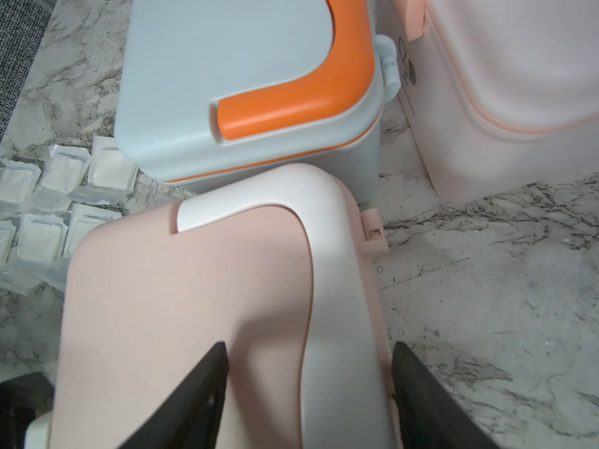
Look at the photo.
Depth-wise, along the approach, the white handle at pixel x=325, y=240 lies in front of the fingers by 0.017m.
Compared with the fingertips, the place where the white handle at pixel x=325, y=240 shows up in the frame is higher.
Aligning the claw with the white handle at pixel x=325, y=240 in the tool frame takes 0.005m to the right and 0.040m up.
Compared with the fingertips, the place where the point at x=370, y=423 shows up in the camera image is lower.
